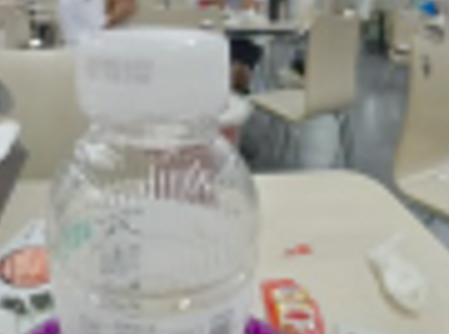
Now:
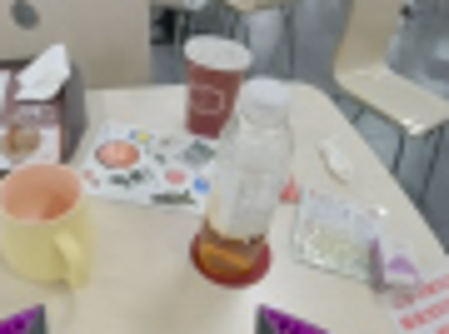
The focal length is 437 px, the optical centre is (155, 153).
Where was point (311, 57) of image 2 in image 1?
[370, 167]
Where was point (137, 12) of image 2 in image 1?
hidden
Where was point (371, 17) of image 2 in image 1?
[431, 109]
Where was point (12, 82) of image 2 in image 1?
out of view
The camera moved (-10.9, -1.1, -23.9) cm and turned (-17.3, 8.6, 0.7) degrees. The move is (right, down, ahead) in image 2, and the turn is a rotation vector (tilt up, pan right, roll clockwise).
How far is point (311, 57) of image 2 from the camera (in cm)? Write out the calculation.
Same point in image 1: (370, 167)
Lens distortion: too large to triangulate
Depth: about 270.4 cm
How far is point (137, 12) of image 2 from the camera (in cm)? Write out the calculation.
Same point in image 1: hidden, so can't triangulate
Depth: about 94.8 cm
